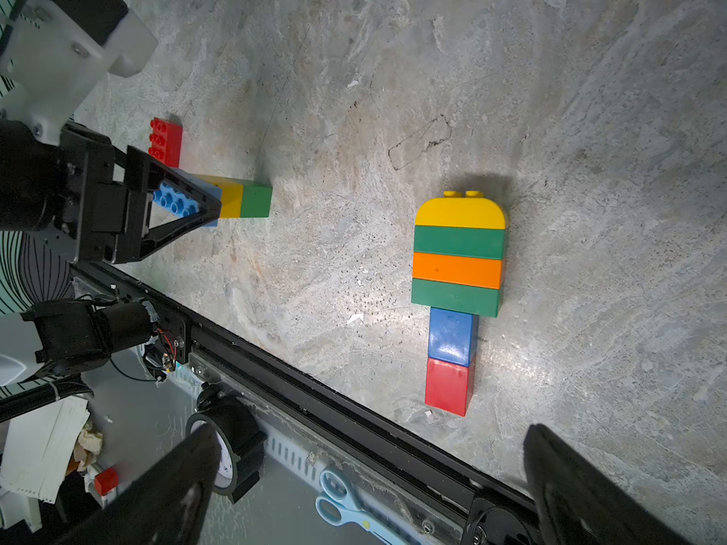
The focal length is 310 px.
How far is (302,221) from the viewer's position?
325 mm

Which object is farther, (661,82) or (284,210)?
(284,210)

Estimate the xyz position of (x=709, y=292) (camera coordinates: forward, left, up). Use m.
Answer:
(0.181, -0.206, -0.011)

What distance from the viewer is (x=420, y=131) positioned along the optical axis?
25.2cm

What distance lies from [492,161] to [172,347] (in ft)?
1.575

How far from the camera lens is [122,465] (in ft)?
2.134

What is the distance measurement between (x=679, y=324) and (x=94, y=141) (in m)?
0.356

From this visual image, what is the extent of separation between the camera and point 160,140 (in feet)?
1.288

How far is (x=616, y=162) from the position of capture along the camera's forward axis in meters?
0.193

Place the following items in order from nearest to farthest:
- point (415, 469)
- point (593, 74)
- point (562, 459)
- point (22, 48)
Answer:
point (562, 459) < point (22, 48) < point (593, 74) < point (415, 469)

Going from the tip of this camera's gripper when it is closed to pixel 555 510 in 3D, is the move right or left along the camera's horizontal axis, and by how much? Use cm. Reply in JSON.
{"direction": "right", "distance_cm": 5.0}

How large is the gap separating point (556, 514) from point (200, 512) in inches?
3.91

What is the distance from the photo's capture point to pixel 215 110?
367 mm

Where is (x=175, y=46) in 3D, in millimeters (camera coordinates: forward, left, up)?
(387, 237, 266)

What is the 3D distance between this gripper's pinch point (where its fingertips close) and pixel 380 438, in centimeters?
24.1

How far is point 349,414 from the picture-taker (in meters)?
0.333

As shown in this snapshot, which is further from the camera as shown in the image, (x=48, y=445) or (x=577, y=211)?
(x=48, y=445)

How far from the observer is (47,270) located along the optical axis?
0.609m

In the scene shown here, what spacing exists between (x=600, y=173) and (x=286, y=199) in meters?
0.273

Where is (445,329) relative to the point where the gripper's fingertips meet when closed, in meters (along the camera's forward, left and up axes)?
(0.137, -0.061, 0.010)

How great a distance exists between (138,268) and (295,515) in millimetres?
422

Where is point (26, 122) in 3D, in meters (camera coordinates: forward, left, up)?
(0.170, 0.184, 0.077)

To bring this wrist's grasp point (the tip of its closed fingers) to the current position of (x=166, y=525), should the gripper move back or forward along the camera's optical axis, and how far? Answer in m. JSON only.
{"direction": "back", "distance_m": 0.017}

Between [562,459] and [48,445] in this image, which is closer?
[562,459]

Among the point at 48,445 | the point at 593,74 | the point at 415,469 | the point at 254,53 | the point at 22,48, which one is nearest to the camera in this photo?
the point at 22,48

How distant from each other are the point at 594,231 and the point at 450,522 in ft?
0.862

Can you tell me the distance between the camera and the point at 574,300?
21.5 cm
